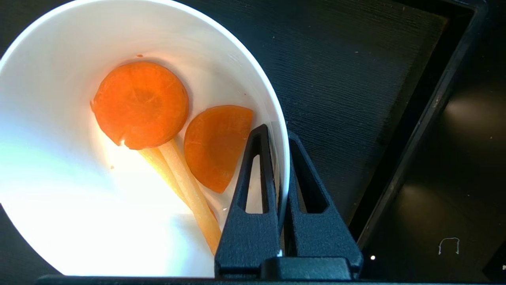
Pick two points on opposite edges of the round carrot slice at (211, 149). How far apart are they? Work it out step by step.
Real size ≈ 4.8 cm
Endpoints: (201, 182), (226, 105)
Size in the image = sqrt((226 - 201)^2 + (182 - 105)^2) = 81 px
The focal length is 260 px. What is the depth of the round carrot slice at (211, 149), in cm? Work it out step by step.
Distance = focal length * real size / size in the image = 260 * 4.8 / 81 = 15.4 cm
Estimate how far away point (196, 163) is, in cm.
14.7
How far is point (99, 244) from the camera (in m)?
0.136
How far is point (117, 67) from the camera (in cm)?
13.9
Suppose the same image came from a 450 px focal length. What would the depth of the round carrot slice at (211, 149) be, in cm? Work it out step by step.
Distance = focal length * real size / size in the image = 450 * 4.8 / 81 = 26.7 cm
